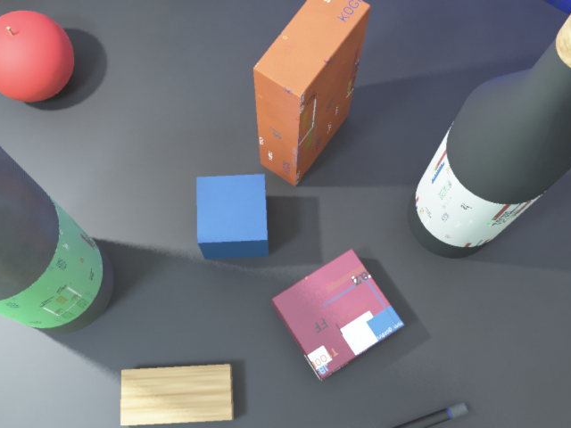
how far away is the bottle at pixel (516, 135) from the box at pixel (308, 84)
Reply in plain English. They're about 13.5 cm apart.
how far away is point (30, 79) from the block at pixel (177, 395)
Reply in plain English. They're about 29.4 cm apart.
how far away is point (66, 66) from point (32, 301)
Reply in plain English. They're about 24.2 cm apart.
